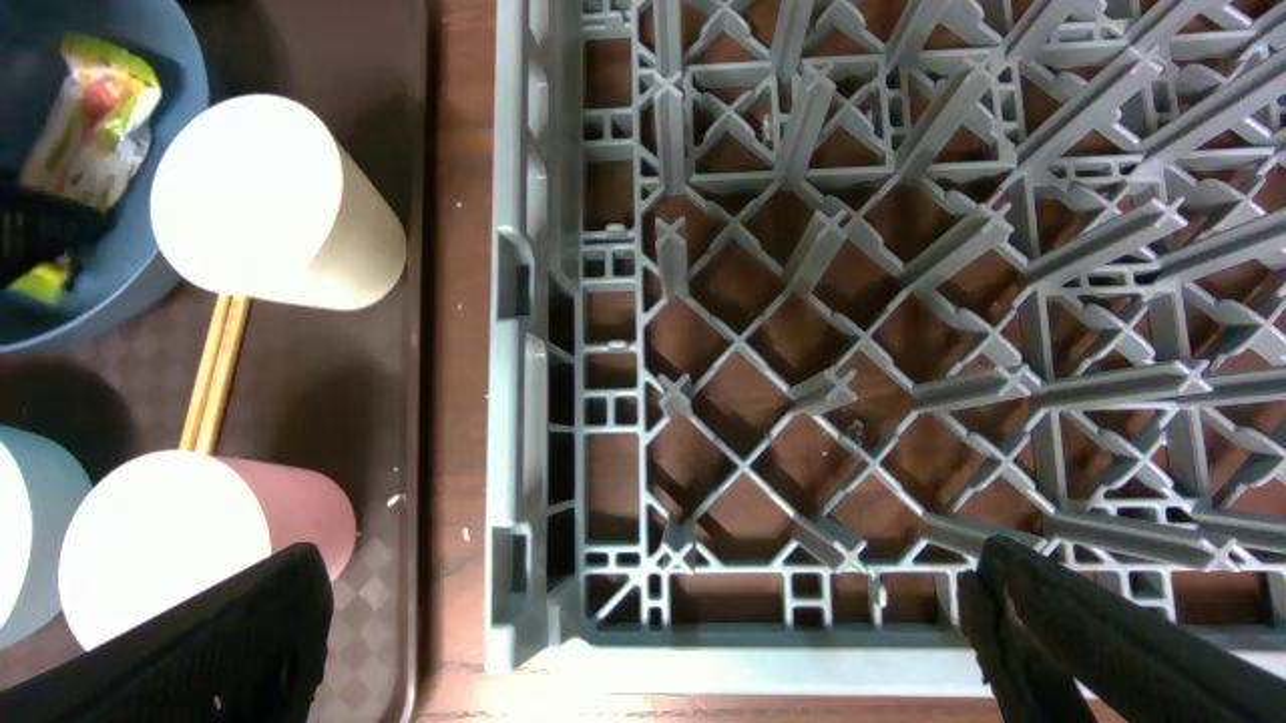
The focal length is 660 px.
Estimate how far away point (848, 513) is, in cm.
28.7
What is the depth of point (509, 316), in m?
0.215
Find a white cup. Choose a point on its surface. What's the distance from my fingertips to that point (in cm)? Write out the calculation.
Where the fingertips would meet: at (635, 597), depth ≈ 9.5 cm
White cup: at (274, 221), depth ≈ 23.7 cm
Forward = object depth - fingertip depth = 23.7 - 9.5 = 14.2 cm
Right of the fingertips ≈ -13.2 cm
Down from the fingertips ≈ -8.5 cm
Total distance = √(forward² + right² + down²) = √(14.2² + (-13.2)² + (-8.5)²) = 21.2 cm
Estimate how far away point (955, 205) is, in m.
0.290
